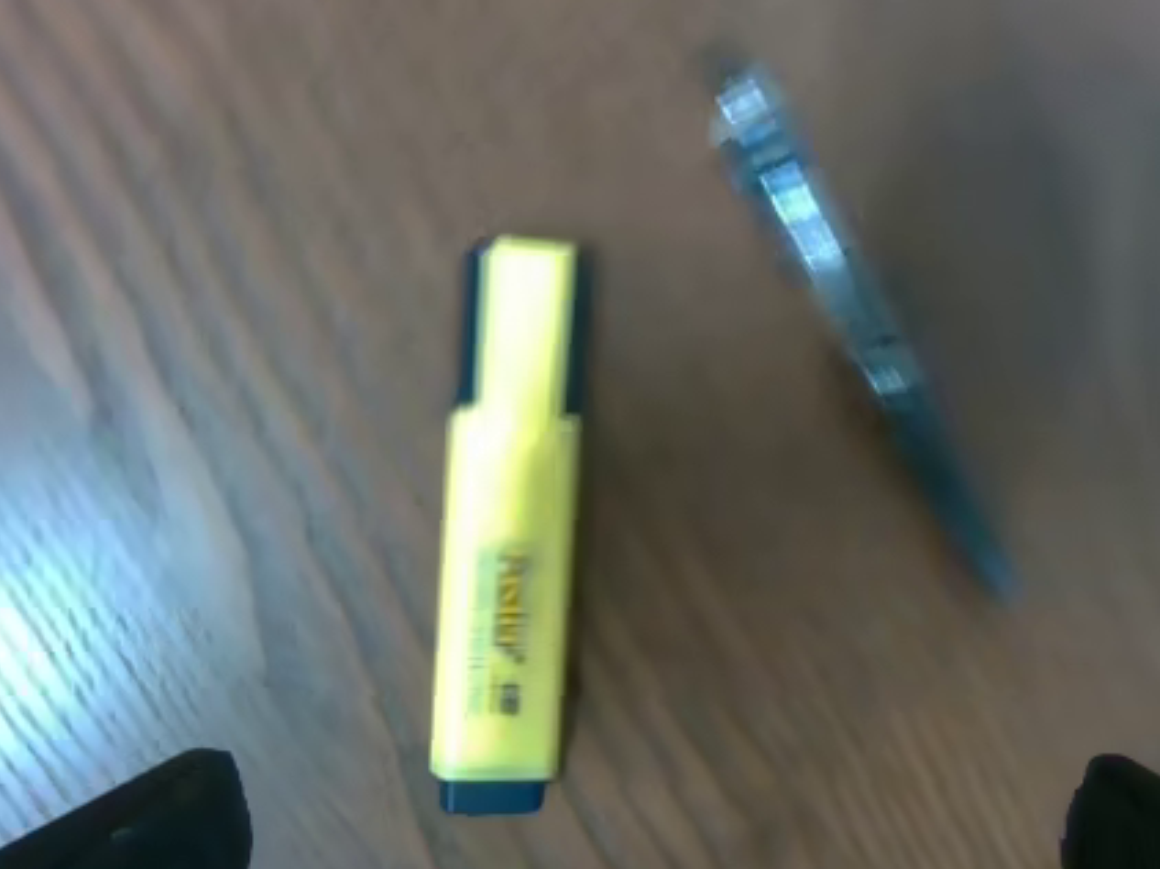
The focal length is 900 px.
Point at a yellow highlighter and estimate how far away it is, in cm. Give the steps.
Position in the image: (518, 402)
Edges: (490, 812), (526, 238)
Span in pixels = sqrt((526 - 490)^2 + (812 - 238)^2) = 575 px
Actual span: about 11.7 cm
Distance = focal length * actual span / span in pixels = 900 * 11.7 / 575 = 18.3 cm
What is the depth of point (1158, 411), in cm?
22.7
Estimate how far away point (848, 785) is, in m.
0.214
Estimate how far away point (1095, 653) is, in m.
0.227
